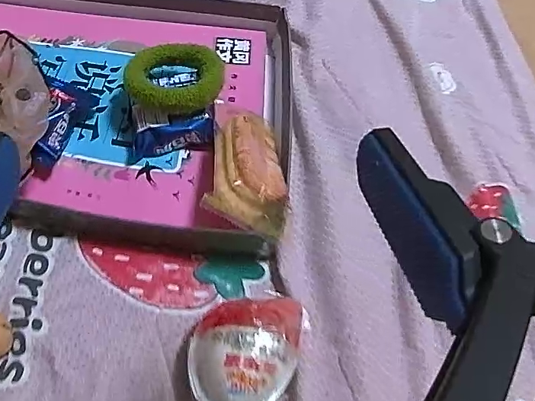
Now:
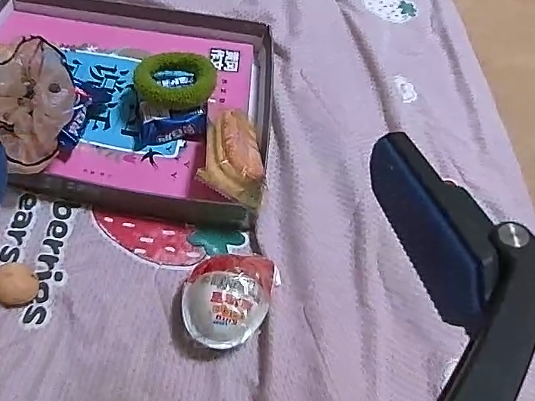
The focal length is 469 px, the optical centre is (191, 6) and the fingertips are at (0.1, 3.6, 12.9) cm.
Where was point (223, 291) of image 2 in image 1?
[239, 353]
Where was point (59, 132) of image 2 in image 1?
[33, 146]
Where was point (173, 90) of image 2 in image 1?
[172, 90]
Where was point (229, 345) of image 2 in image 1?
out of view
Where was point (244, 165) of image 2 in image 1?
[261, 185]
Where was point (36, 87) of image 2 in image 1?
[4, 92]
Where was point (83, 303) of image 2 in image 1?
[67, 358]
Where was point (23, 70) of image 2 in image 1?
out of view
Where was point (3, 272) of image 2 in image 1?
out of view
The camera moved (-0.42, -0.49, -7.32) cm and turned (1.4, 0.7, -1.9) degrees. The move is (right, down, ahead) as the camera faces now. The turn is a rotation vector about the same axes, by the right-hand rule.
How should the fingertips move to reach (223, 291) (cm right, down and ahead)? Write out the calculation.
In image 1: (239, 353)
Lens distortion: too large to triangulate
Depth ≈ 24.4 cm
Right of the camera ≈ 1.9 cm
Down from the camera ≈ 17.2 cm
Offset = (right, down, depth) - fingertips = (1.9, 17.2, 24.4) - (0.1, 3.6, 12.9) = (1.8, 13.6, 11.5) cm
Would closing now pinch that exact spot? no
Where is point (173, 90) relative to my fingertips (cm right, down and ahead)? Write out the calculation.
In image 1: (172, 90)
Lens distortion: too large to triangulate
Depth ≈ 39.1 cm
Right of the camera = (x - centre x) · depth / focal length = (173 - 191) · 39.1 / 469 = -1.5 cm
Down from the camera = (y - centre y) · depth / focal length = (90 - 6) · 39.1 / 469 = 7.0 cm
Offset = (right, down, depth) - fingertips = (-1.5, 7.0, 39.1) - (0.1, 3.6, 12.9) = (-1.6, 3.4, 26.2) cm
Would closing now pinch that exact spot? no
